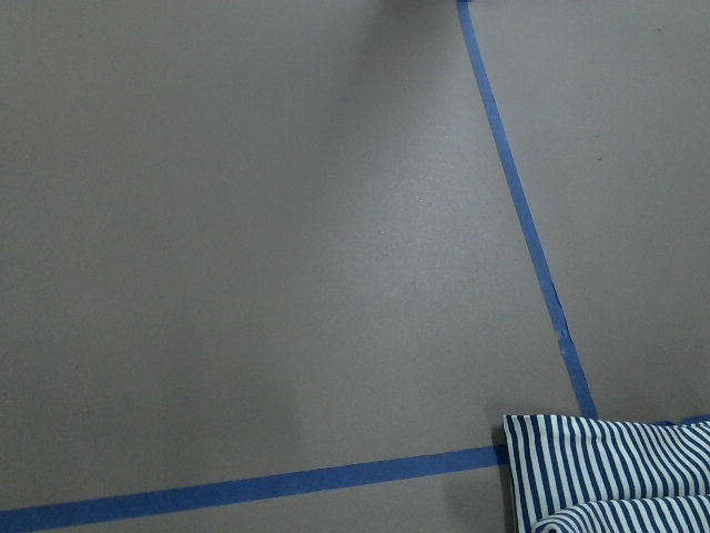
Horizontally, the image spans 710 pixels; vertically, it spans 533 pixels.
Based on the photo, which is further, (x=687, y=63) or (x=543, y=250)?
(x=687, y=63)

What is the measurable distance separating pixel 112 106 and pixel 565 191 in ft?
0.983

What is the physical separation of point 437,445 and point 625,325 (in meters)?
0.144

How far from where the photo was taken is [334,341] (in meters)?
0.280

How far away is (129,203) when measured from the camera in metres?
0.294

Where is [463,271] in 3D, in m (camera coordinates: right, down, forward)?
(0.065, 0.001, 0.313)

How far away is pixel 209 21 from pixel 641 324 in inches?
13.83

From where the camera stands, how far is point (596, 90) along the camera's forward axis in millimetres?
402

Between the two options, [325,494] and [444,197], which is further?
[444,197]

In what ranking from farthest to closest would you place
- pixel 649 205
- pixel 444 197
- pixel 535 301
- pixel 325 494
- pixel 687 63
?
pixel 687 63
pixel 649 205
pixel 444 197
pixel 535 301
pixel 325 494

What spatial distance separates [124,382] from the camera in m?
0.253

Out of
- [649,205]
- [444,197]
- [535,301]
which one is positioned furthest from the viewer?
[649,205]

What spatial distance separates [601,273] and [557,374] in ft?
0.260

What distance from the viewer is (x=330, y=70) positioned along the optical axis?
36.2 centimetres

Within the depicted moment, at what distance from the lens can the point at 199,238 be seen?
292 millimetres

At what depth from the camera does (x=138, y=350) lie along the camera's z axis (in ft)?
0.855

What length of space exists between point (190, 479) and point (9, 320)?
12.1cm

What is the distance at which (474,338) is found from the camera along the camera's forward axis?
29.6 centimetres

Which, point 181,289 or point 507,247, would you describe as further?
point 507,247

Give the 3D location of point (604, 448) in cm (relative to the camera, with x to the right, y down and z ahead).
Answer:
(13.4, 9.6, 27.8)

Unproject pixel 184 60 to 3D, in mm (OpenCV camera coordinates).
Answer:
(-114, -139, 344)

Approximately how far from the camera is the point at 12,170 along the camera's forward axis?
28.9 cm

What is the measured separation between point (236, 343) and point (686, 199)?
12.95 inches
